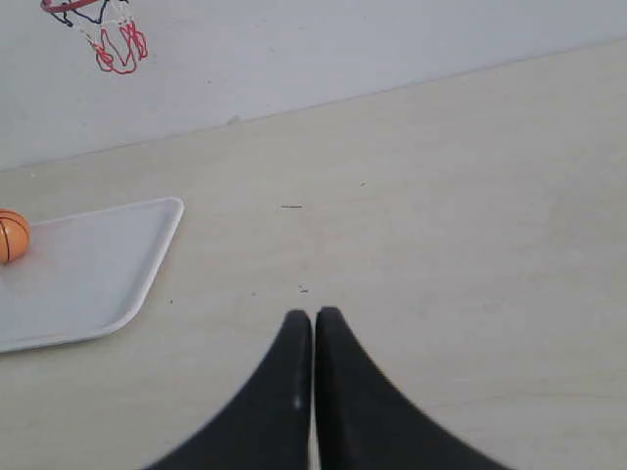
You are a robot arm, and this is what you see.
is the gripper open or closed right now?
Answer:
the gripper looks closed, with its two dark fingers almost touching.
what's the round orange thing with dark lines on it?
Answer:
it looks like a small toy basketball.
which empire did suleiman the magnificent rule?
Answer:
the ottoman empire
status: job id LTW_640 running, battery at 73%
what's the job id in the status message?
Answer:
the job id is LTW_640.
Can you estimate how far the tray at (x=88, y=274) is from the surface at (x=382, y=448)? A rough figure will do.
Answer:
approx. 43 centimeters
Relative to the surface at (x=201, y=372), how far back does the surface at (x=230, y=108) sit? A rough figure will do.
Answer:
approx. 33 centimeters
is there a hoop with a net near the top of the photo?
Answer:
yes, there is
